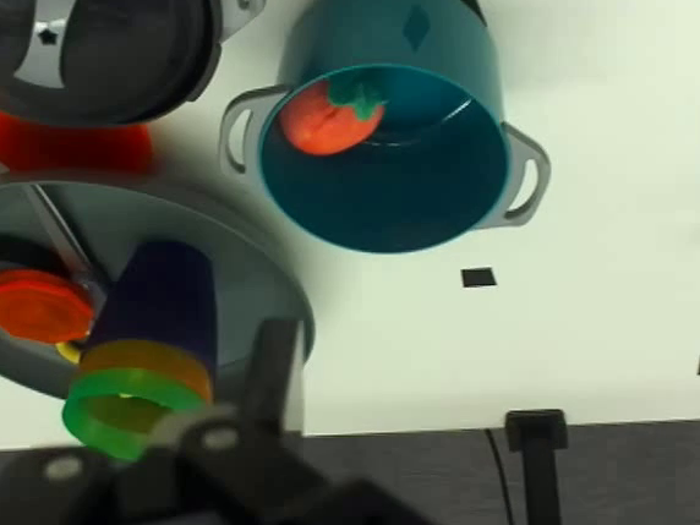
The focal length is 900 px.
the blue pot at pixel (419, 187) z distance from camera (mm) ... 457
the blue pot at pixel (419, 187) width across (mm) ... 137
